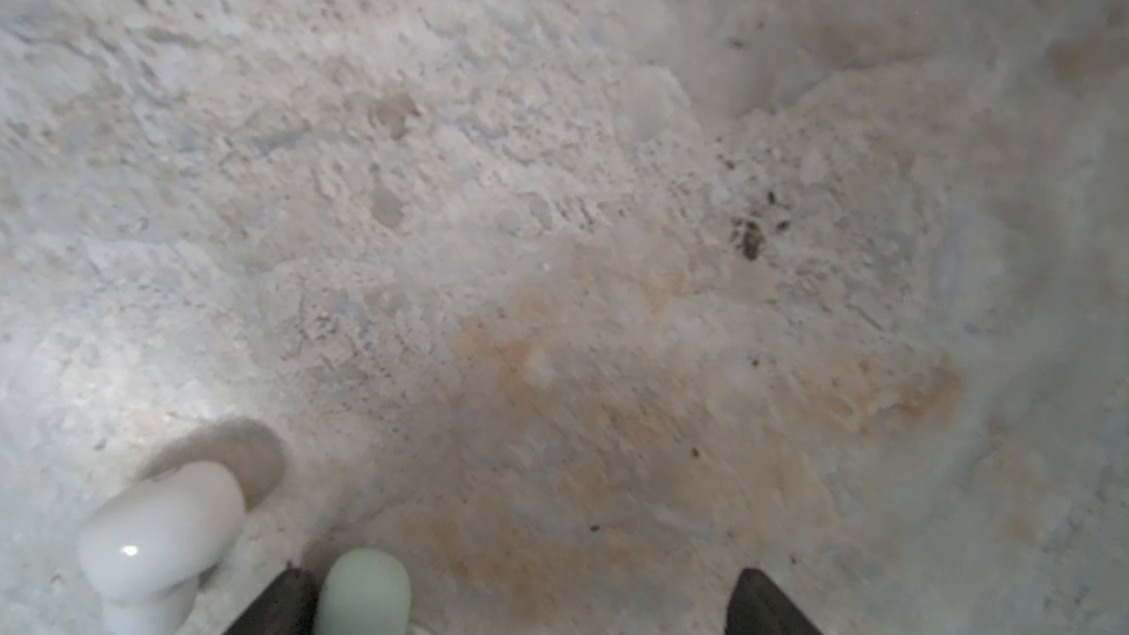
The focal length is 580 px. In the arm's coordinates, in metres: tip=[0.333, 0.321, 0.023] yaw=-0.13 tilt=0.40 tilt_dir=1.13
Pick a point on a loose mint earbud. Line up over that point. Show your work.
Loose mint earbud: at (360, 629)
Where the gripper would land: (513, 572)
Offset right in the image ≈ -0.024 m
Offset up in the image ≈ 0.000 m
Image right, in the arm's axes = (cos(yaw), sin(yaw)) = (cos(-0.13), sin(-0.13)) = (0.992, -0.130)
Image up, in the arm's axes = (-sin(yaw), cos(yaw)) = (0.130, 0.992)
Move = offset right × image right + offset up × image up = -0.024 × (0.992, -0.130) + 0.000 × (0.130, 0.992) = (-0.024, 0.003) m
Goal = tip + move = (0.333, 0.321) + (-0.024, 0.003) = (0.309, 0.324) m
Length of the move = √((-0.024)² + 0.003²) = 0.024 m
Lined up already (within 0.02 m)? 0.024 ≥ 0.02, so no
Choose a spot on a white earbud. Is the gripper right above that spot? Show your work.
White earbud: at (158, 545)
Where the gripper would land: (513, 572)
Offset right in the image ≈ -0.051 m
Offset up in the image ≈ 0.014 m
Image right, in the arm's axes = (cos(yaw), sin(yaw)) = (cos(-0.13), sin(-0.13)) = (0.992, -0.130)
Image up, in the arm's axes = (-sin(yaw), cos(yaw)) = (0.130, 0.992)
Move = offset right × image right + offset up × image up = -0.051 × (0.992, -0.130) + 0.014 × (0.130, 0.992) = (-0.049, 0.021) m
Goal = tip + move = (0.333, 0.321) + (-0.049, 0.021) = (0.284, 0.342) m
Length of the move = √((-0.049)² + 0.021²) = 0.053 m
Lined up (within 0.02 m)? 0.053 ≥ 0.02, so no
